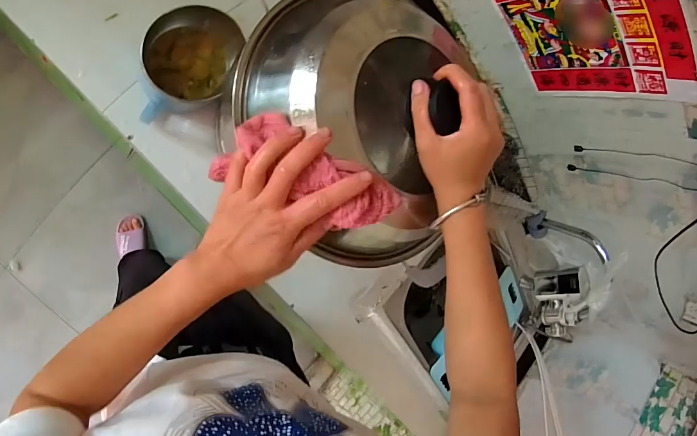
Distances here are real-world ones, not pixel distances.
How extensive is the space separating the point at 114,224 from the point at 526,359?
137.0 centimetres

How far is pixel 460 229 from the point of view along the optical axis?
1.189ft

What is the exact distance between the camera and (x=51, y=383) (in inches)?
9.49

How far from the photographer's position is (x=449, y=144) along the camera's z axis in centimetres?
33.8

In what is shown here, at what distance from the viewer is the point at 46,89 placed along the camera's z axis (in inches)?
36.81

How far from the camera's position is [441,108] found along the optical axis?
32.8 centimetres

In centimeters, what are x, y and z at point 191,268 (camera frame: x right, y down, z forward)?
(-13.2, 4.1, 31.4)

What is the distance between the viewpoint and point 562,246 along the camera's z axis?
722 millimetres

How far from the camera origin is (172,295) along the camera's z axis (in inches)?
11.83

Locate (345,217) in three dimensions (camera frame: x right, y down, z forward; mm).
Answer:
(-3, 0, 340)

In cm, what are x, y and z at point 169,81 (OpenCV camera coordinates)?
(-22.4, -18.8, 46.3)

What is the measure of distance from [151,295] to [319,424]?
17.9cm

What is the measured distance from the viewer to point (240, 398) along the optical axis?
28.5 cm

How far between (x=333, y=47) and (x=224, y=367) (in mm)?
335

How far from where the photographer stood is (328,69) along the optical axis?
325 millimetres
